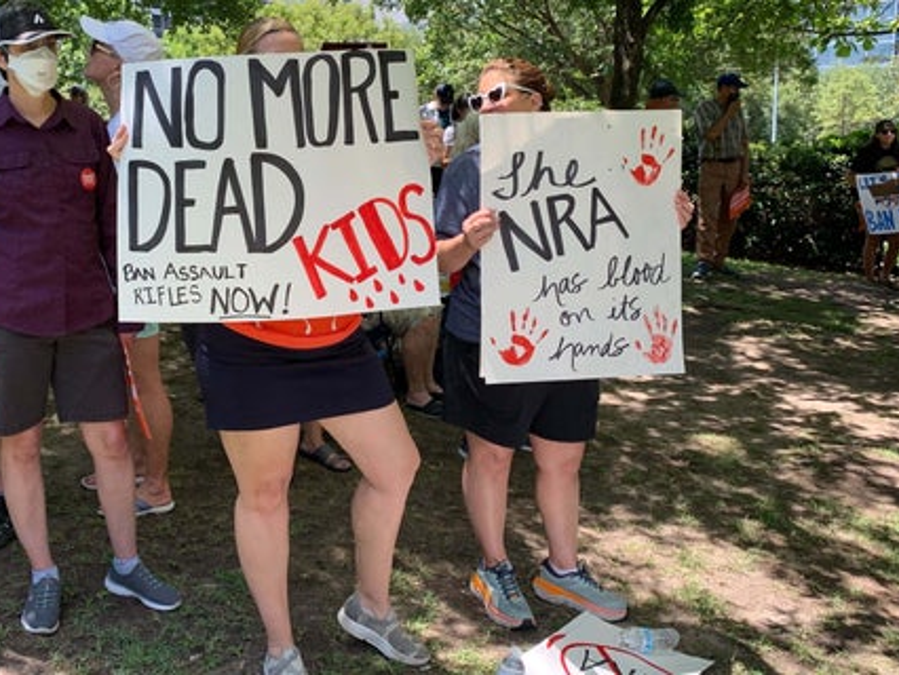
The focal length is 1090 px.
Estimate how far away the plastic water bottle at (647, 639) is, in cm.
323.8
